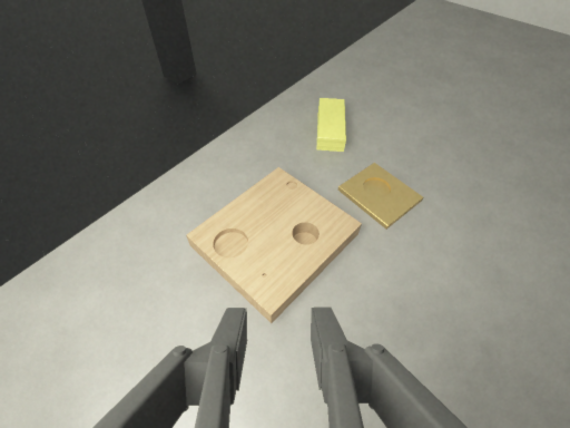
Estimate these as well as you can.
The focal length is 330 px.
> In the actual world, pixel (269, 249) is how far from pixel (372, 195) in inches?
7.3
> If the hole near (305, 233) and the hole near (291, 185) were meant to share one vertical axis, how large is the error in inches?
3.3
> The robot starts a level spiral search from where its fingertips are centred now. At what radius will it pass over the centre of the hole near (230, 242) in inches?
7.0
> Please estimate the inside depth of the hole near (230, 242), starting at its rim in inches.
0.4
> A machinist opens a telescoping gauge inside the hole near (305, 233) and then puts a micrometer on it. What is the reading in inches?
1.4
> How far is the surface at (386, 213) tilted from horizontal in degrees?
0
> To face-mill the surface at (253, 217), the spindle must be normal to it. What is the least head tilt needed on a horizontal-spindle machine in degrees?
90
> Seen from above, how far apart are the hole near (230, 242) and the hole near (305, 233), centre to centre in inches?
3.7
